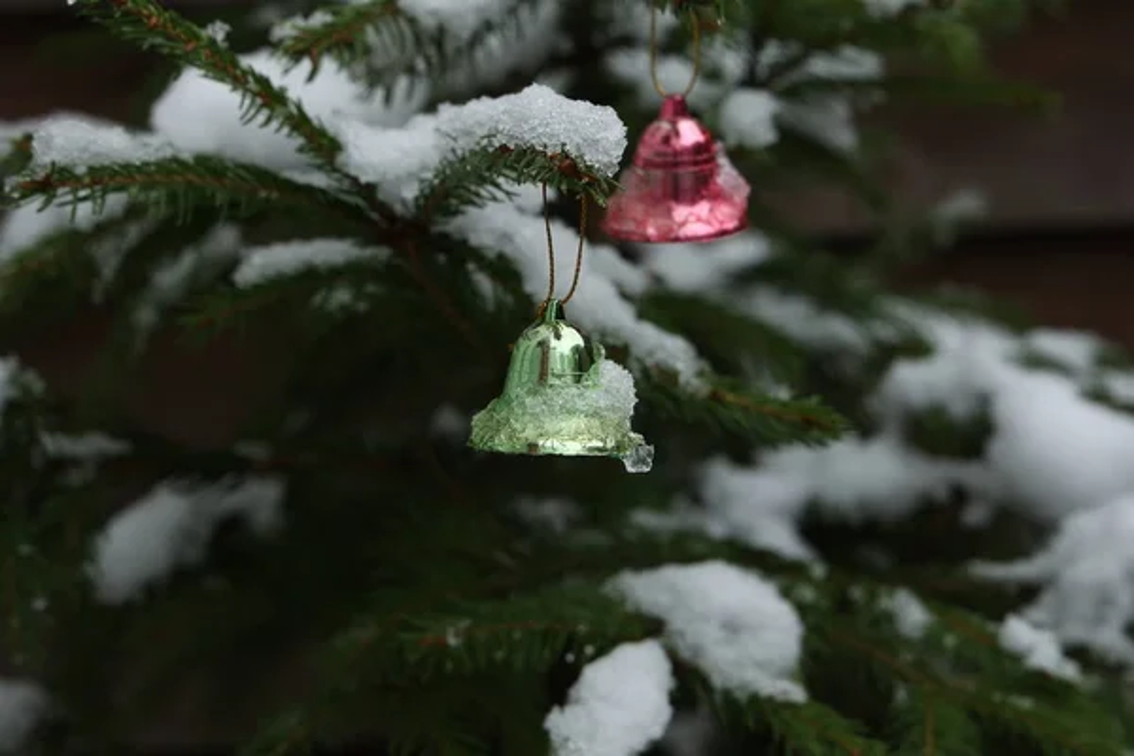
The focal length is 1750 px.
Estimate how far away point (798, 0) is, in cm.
62.1
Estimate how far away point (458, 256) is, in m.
0.55
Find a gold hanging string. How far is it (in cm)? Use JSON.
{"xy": [550, 252], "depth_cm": 46.4}
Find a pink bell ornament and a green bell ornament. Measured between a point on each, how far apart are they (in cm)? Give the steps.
Pink bell ornament: pixel (677, 186), depth: about 55.9 cm
Green bell ornament: pixel (562, 399), depth: about 47.7 cm
Offset in the image plane: about 7.6 cm
Depth offset = 55.9 - 47.7 = 8.2 cm
Distance = sqrt(offset in the image plane^2 + depth offset^2) = sqrt(7.6^2 + 8.2^2) = 11.2 cm
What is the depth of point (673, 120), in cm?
55.8
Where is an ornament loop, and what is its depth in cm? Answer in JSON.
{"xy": [552, 250], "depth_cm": 52.3}
